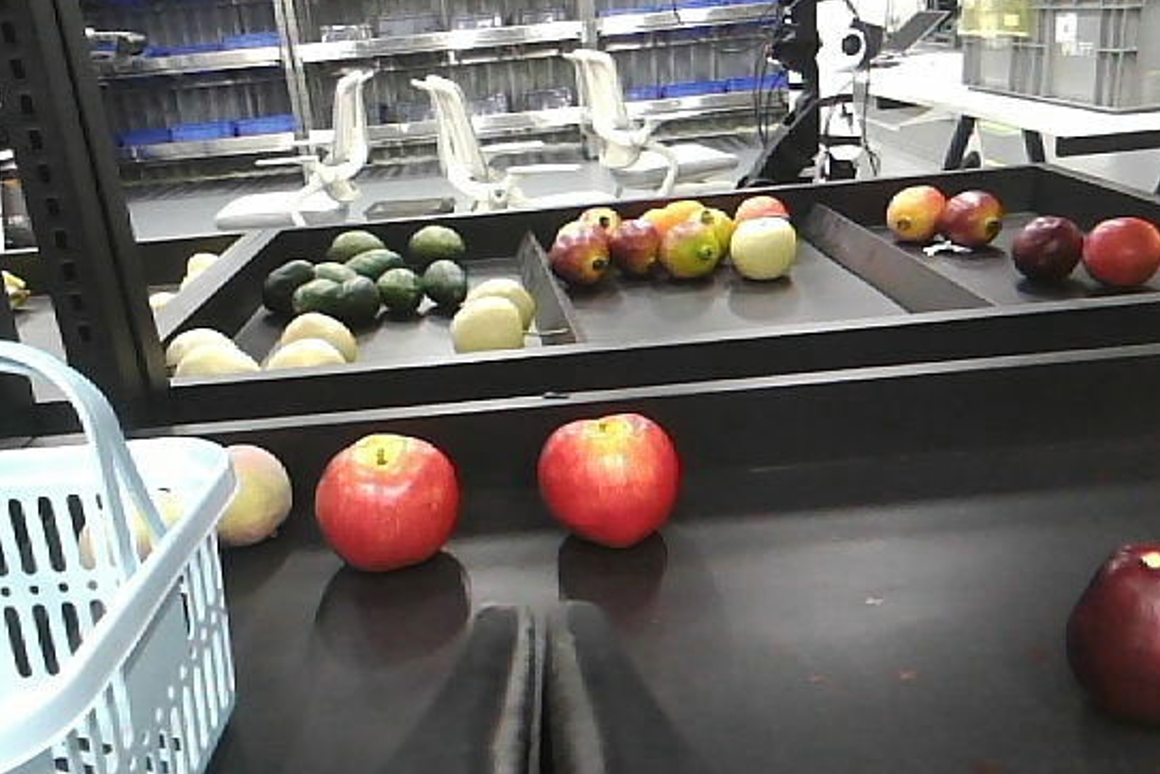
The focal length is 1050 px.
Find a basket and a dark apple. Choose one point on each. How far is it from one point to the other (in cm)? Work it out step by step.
Basket: at (9, 668), depth ≈ 60.6 cm
Dark apple: at (1150, 632), depth ≈ 49.2 cm
Offset in the image plane ≈ 58.6 cm
Depth offset = 60.6 − 49.2 = 11.4 cm
Straight-line distance = √(offset in the image plane² + depth offset²) = √(58.6² + 11.4²) = 59.7 cm
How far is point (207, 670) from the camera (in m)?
0.533
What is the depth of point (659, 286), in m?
1.372
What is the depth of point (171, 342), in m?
1.033
